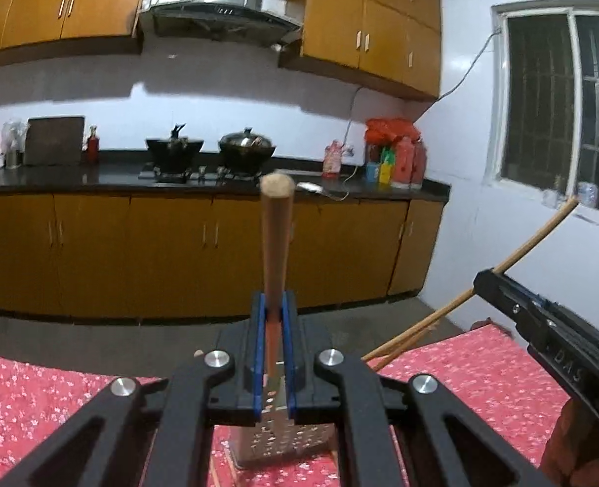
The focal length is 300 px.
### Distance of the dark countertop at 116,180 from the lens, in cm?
115.7 centimetres.

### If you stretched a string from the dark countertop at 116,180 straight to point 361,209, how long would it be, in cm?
125.1 centimetres.

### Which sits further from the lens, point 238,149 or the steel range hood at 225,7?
Point 238,149.

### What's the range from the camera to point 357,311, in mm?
1902 millimetres.

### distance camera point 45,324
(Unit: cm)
113.9 centimetres.

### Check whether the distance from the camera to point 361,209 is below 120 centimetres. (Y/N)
N.

